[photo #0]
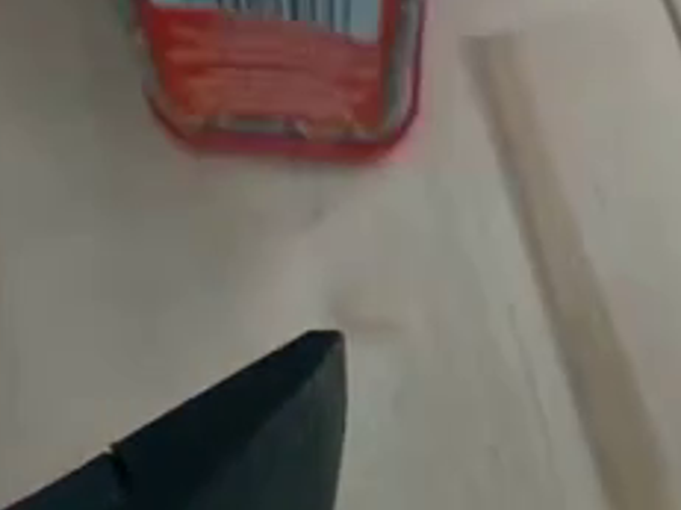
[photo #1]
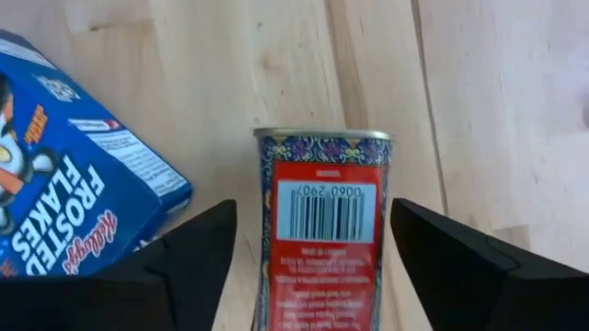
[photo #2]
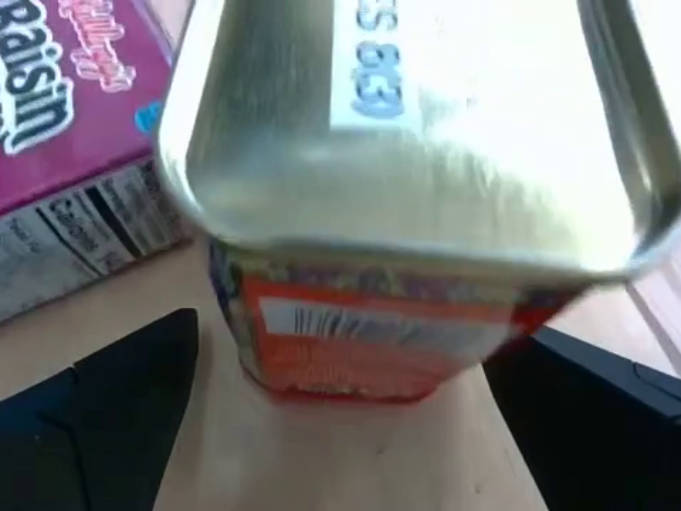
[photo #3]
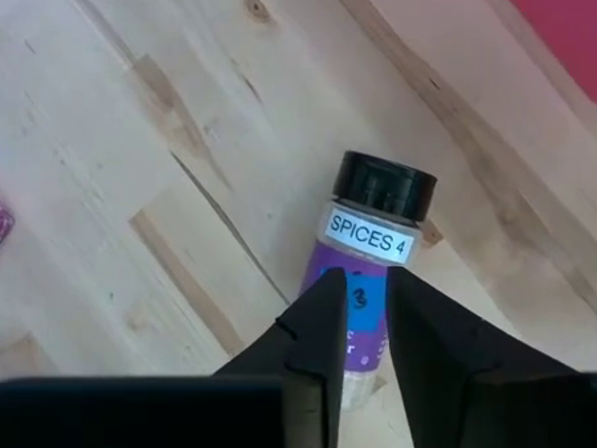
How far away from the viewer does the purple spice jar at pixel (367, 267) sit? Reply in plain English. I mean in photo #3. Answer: It's 178 millimeters away.
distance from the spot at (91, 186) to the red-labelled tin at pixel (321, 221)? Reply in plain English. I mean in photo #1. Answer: They're about 95 millimeters apart.
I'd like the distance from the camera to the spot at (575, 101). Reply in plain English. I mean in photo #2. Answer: It's roughly 52 millimeters from the lens.
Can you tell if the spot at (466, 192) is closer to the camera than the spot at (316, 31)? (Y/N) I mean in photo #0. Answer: N
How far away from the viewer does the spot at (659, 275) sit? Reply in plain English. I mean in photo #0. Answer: 172 millimeters.
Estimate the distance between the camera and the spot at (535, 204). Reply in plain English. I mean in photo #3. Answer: Maybe 208 millimeters.
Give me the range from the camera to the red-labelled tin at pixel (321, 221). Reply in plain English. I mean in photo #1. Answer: It's 92 millimeters away.
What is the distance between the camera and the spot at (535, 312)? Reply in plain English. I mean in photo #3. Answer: Approximately 211 millimeters.
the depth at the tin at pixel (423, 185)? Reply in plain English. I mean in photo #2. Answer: Approximately 46 millimeters.
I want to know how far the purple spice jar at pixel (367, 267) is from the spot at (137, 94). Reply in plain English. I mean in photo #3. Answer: Around 159 millimeters.
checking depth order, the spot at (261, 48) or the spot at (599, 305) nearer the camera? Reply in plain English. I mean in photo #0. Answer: The closer one is the spot at (261, 48).
